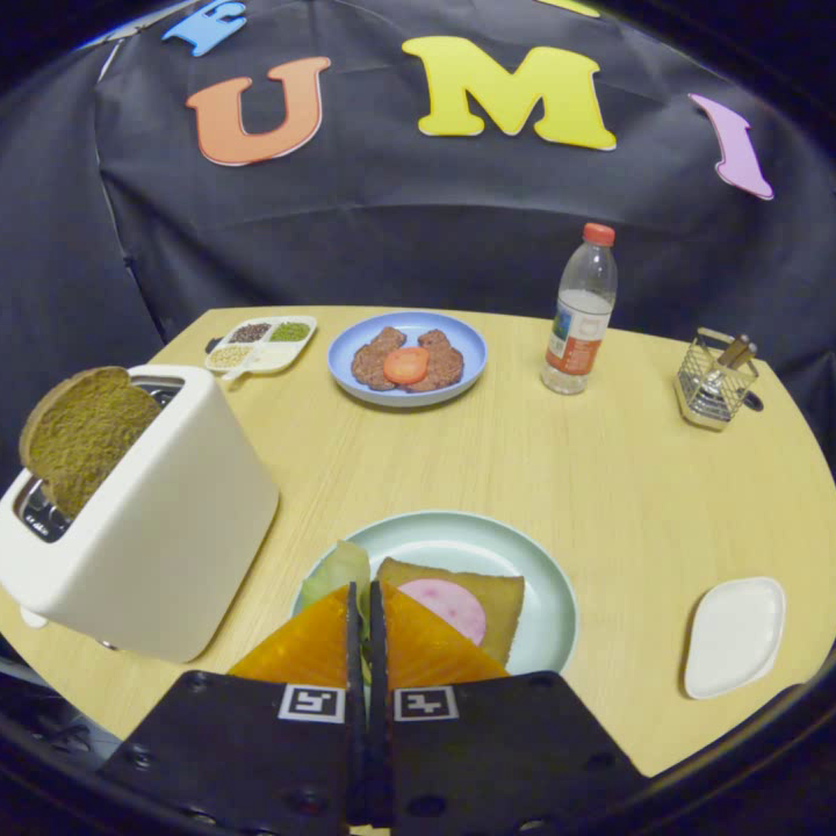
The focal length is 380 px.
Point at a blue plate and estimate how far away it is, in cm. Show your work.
Pixel: (413, 323)
Opposite edges: (328, 359), (487, 359)
Size in the image = 487 - 328 = 159 px
Real size: about 21.5 cm
Distance = focal length * real size / size in the image = 380 * 21.5 / 159 = 51.4 cm
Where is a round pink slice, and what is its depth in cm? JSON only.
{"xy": [439, 596], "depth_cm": 22.9}
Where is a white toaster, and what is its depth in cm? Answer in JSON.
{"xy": [129, 573], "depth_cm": 16.0}
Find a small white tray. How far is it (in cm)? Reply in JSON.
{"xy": [268, 355], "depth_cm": 52.6}
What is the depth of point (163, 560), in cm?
18.9
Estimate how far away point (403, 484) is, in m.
0.36
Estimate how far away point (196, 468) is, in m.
0.22
